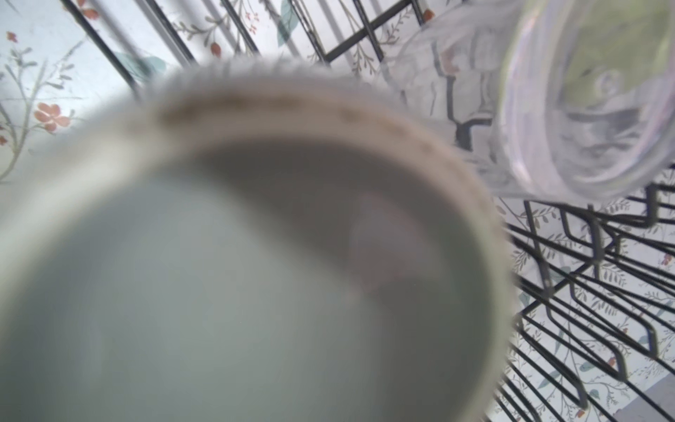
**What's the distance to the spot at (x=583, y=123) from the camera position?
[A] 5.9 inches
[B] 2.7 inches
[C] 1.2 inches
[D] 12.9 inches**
B

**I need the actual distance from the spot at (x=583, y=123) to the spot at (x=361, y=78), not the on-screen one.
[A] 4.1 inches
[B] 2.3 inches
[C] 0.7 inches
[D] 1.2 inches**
A

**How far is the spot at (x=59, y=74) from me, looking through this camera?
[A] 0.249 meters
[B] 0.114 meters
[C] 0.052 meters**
B

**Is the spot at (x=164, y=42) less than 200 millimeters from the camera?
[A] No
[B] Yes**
B

